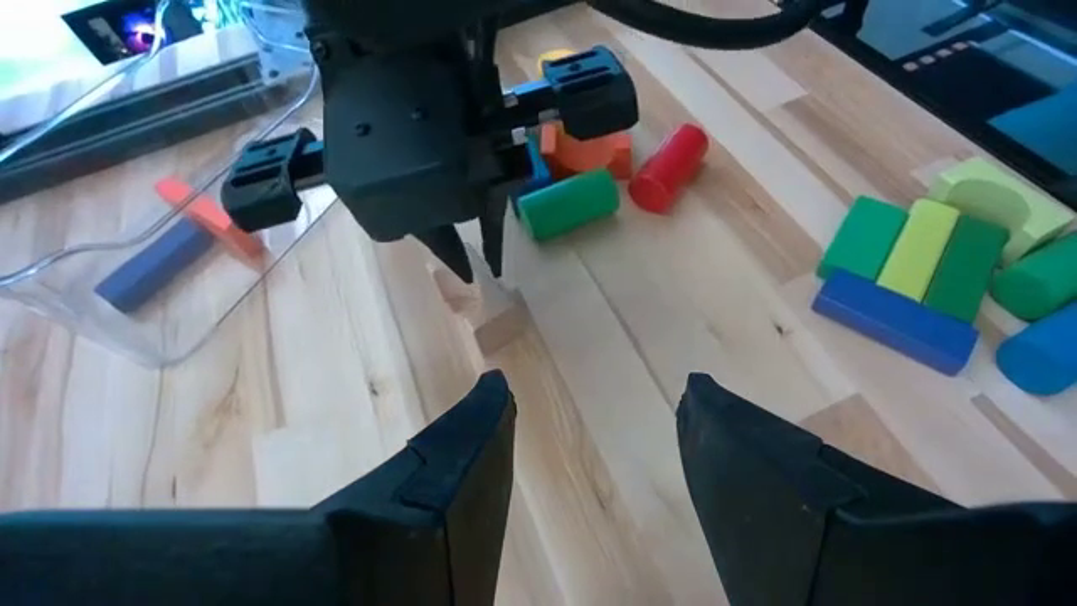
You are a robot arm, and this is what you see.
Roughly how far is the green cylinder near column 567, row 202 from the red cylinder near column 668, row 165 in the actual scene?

Looks like 7 cm.

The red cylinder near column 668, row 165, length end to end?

It measures roughly 7 cm.

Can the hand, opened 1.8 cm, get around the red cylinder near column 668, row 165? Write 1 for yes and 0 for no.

0

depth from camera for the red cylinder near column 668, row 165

Close to 35 cm.

